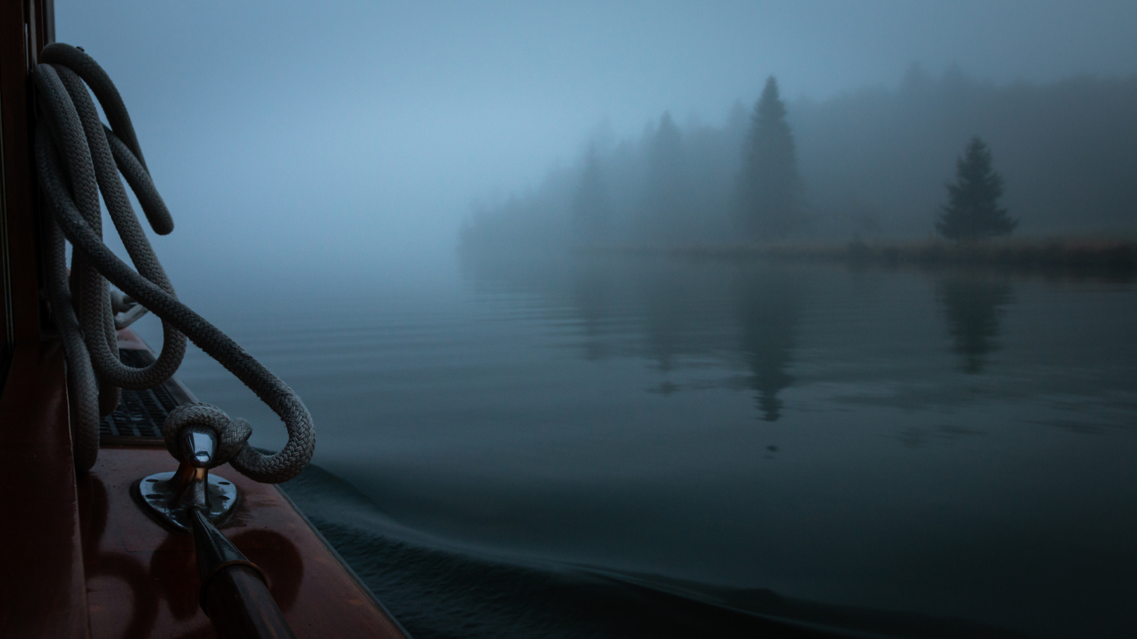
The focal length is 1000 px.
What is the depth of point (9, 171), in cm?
133.6
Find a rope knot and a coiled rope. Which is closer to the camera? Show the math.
Rope knot: at (209, 420), depth ≈ 91.0 cm
Coiled rope: at (87, 292), depth ≈ 107.2 cm
Comparison: 91.0 < 107.2
Answer: rope knot
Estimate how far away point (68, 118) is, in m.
1.067
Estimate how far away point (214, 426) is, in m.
0.915
